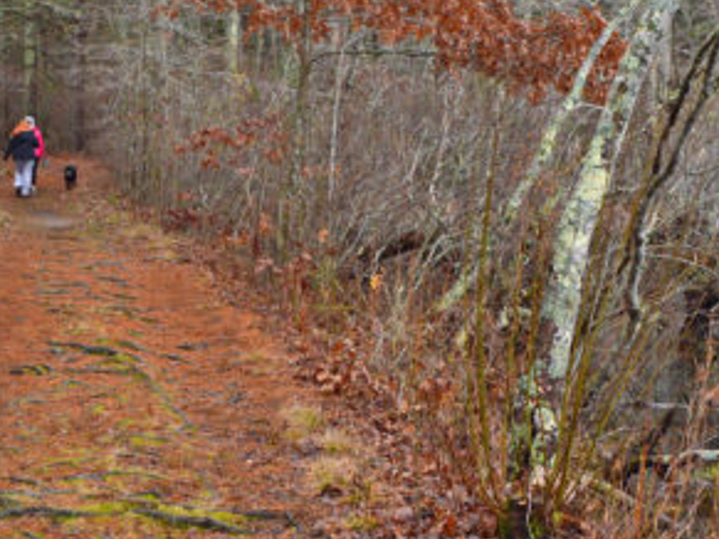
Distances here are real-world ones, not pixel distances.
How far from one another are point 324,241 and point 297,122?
1.46m

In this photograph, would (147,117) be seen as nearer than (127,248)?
No

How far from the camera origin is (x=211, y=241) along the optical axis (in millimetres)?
13235

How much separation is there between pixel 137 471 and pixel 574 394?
7.90 ft

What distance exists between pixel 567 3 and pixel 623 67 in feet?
36.3

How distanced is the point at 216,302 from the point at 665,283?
19.9 ft

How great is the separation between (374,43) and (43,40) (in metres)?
20.5

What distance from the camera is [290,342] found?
27.7 feet

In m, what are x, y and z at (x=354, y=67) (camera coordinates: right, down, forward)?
(-0.04, -2.17, 11.53)

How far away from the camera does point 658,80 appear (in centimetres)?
826

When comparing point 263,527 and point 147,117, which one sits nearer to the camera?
point 263,527

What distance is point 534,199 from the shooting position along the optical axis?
7736 mm

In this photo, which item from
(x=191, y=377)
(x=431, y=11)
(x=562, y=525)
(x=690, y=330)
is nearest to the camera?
(x=562, y=525)

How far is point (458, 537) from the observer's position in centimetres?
474

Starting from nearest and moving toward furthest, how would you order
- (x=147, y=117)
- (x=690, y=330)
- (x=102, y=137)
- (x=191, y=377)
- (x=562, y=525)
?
(x=562, y=525) < (x=191, y=377) < (x=690, y=330) < (x=147, y=117) < (x=102, y=137)

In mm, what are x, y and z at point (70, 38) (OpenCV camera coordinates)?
(-6965, -5647, 26549)

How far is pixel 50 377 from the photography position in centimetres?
729

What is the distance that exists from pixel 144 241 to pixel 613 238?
9.79m

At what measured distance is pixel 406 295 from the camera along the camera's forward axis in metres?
7.81

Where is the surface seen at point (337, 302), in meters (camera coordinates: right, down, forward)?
(-0.16, 0.25, 8.83)

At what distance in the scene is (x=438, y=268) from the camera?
1000 centimetres

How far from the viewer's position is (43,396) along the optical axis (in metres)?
6.86

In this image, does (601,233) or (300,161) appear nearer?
(601,233)
